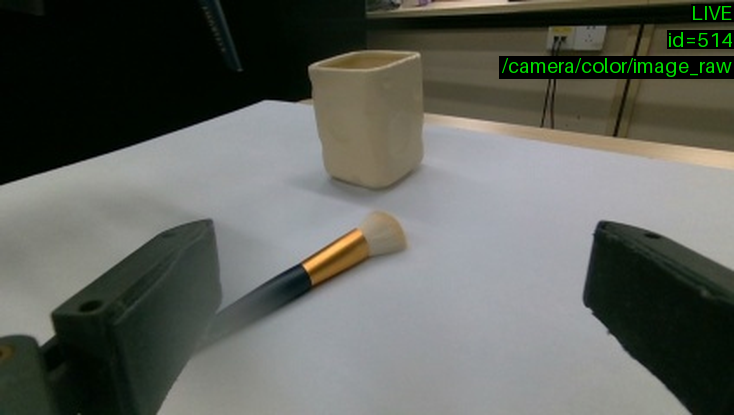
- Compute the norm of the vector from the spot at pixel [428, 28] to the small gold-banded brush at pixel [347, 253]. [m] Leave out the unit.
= 1.15
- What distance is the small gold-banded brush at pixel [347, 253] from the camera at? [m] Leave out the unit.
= 0.25
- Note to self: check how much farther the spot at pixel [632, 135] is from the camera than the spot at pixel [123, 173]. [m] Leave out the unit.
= 0.84
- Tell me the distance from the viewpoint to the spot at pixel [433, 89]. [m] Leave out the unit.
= 1.65
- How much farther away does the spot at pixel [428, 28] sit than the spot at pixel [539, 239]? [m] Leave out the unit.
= 0.94
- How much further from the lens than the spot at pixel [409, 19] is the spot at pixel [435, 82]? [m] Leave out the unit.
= 0.40
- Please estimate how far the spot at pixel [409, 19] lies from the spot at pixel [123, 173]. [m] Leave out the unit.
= 1.06
